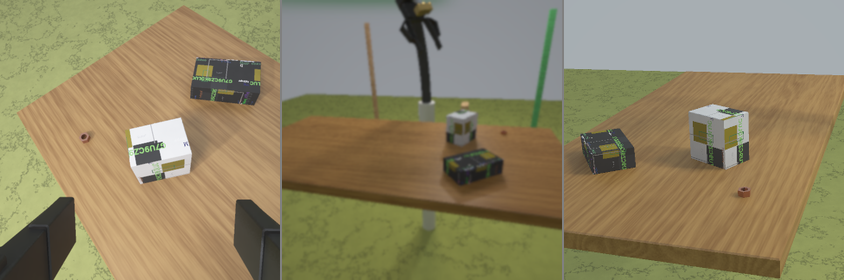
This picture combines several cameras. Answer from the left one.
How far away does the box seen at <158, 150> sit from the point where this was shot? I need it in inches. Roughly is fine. 13 in.
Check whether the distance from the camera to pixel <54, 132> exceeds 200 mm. Yes.
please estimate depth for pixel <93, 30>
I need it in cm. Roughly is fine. 197 cm.
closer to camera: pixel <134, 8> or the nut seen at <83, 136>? The nut seen at <83, 136>.
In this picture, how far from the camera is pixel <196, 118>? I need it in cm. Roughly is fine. 46 cm.
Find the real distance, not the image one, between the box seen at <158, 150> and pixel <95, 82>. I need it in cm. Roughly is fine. 30 cm.
